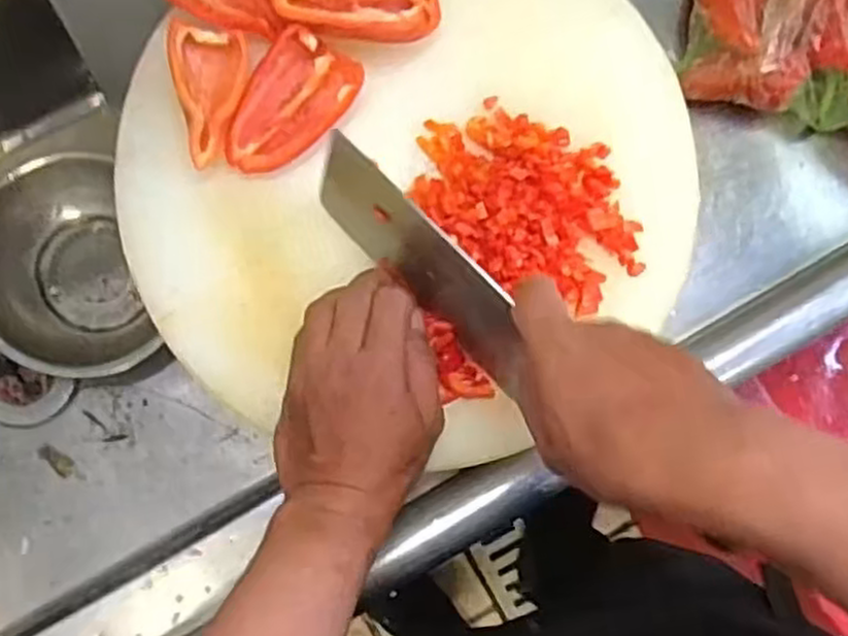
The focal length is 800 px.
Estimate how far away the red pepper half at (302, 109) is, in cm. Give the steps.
Edges: (324, 41), (240, 172)
True size ≈ 9.5 cm
Apparent size = √((324 − 240)² + (172 − 41)²) = 156 px
Distance = focal length × true size ÷ apparent size = 800 × 9.5 ÷ 156 = 48.7 cm
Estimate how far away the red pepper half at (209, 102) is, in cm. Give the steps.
Edges: (177, 16), (210, 167)
True size ≈ 9.1 cm
Apparent size = √((210 − 177)² + (167 − 16)²) = 155 px
Distance = focal length × true size ÷ apparent size = 800 × 9.1 ÷ 155 = 47.0 cm
